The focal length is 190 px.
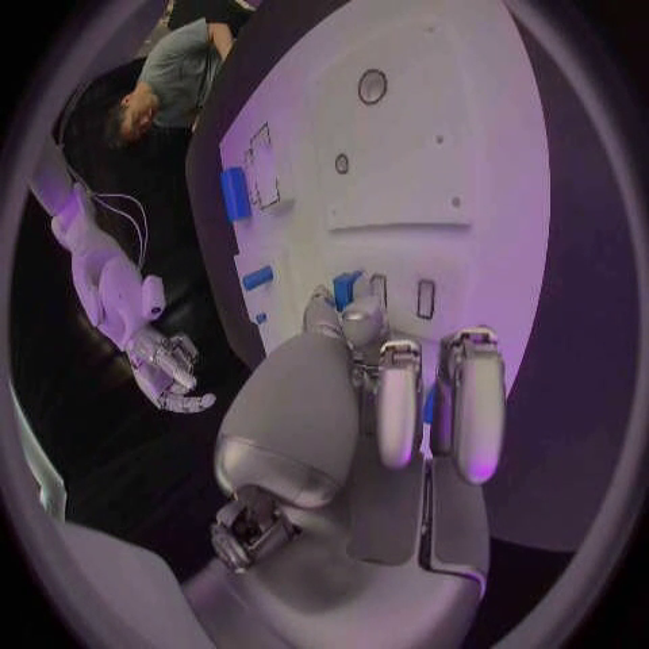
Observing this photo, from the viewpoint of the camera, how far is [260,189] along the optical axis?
0.175 meters

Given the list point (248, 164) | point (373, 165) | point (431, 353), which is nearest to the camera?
point (373, 165)

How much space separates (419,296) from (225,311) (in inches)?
21.21

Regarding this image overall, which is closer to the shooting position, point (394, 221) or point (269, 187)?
point (394, 221)

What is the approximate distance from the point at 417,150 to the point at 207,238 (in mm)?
504

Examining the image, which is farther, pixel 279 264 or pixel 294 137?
pixel 279 264

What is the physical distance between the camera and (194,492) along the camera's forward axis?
18.94 inches

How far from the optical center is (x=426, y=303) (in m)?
0.121

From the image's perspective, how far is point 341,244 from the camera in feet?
0.511

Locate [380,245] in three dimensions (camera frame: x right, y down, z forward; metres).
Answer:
(0.041, -0.049, 0.132)

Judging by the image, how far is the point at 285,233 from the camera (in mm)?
198

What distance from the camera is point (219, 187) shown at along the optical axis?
272 millimetres

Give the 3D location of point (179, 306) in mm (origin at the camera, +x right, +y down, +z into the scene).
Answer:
(-686, -70, 681)

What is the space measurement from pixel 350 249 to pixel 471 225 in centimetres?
9.5

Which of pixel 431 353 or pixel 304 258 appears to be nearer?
pixel 431 353

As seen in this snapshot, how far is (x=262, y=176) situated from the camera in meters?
0.166

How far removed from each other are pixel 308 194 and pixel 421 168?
106 millimetres

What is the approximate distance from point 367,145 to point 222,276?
427 millimetres

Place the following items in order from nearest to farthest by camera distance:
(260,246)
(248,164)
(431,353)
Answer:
1. (431,353)
2. (248,164)
3. (260,246)

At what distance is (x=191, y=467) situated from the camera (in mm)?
562

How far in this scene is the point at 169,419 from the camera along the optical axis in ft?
2.414

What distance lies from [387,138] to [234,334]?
0.548 metres

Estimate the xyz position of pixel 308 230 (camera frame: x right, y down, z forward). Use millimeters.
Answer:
(-18, -76, 174)
